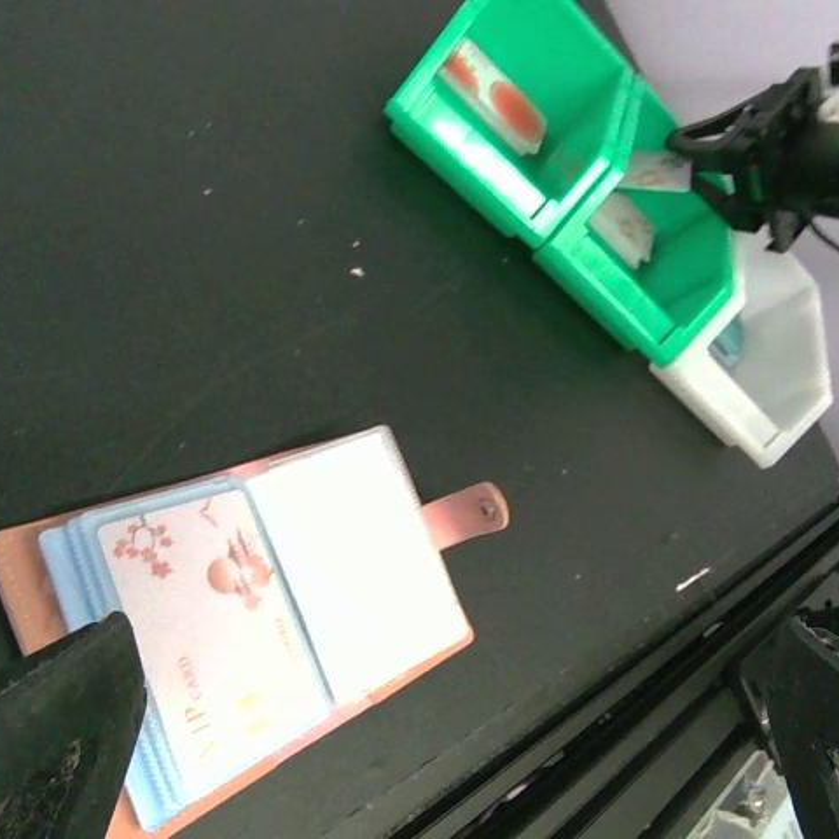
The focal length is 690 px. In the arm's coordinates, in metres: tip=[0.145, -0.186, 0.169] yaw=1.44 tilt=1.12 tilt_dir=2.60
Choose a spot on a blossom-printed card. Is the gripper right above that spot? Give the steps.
Blossom-printed card: at (235, 682)
Spot straight below the gripper: (117, 738)
Offset right in the image ≈ 0.029 m
Offset up in the image ≈ 0.018 m
Image right, in the arm's axes = (cos(yaw), sin(yaw)) = (cos(1.44), sin(1.44)) = (0.130, 0.991)
Image up, in the arm's axes = (-sin(yaw), cos(yaw)) = (-0.991, 0.130)
Move = offset right * image right + offset up * image up = 0.029 * (0.130, 0.991) + 0.018 * (-0.991, 0.130) = (-0.014, 0.031) m
Target = tip + move = (0.145, -0.186) + (-0.014, 0.031) = (0.131, -0.155) m
Length of the move = sqrt((-0.014)^2 + 0.031^2) = 0.034 m
Lined up (within 0.02 m)? 0.034 >= 0.02, so no
